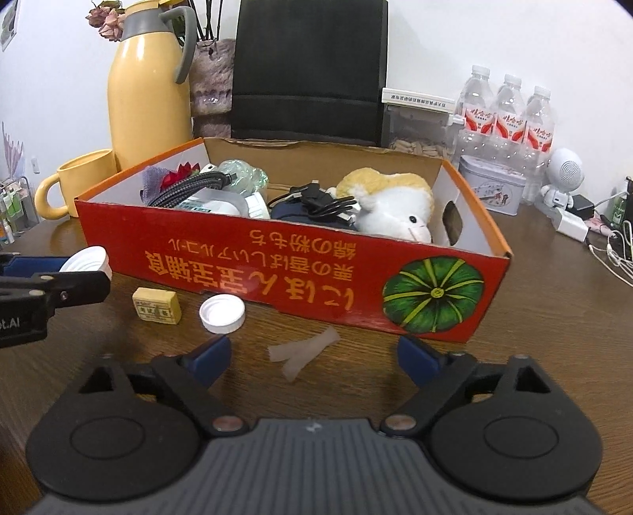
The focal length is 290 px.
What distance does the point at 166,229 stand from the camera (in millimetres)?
175

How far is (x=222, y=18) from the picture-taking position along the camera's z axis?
44.0cm

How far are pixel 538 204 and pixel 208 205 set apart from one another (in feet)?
1.806

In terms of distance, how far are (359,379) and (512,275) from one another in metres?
0.203

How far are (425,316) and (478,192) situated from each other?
30.5 cm

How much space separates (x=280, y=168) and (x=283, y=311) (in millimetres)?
239

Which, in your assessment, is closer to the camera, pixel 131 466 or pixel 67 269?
pixel 131 466

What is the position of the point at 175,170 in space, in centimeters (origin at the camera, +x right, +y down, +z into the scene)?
(-17.1, -11.5, 31.9)

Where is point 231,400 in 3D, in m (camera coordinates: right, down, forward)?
(-0.045, 0.072, 0.141)

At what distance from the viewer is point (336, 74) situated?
37.8cm

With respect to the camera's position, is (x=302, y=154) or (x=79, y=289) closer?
(x=79, y=289)

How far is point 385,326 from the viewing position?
0.595ft

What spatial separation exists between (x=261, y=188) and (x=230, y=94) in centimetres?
28.1

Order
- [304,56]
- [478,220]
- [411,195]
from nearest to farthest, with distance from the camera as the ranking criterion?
[478,220] < [411,195] < [304,56]

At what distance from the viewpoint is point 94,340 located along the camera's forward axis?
15.9 centimetres

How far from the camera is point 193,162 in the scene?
13.78 inches

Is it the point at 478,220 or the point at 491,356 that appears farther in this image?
the point at 478,220

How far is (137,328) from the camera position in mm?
175

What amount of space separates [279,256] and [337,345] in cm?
6.5

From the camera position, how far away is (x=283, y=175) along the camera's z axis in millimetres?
378

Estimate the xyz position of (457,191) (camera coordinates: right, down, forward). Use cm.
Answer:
(13.5, -7.0, 25.2)

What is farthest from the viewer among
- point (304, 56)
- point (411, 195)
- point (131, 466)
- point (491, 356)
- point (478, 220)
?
point (304, 56)

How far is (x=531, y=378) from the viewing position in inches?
2.66
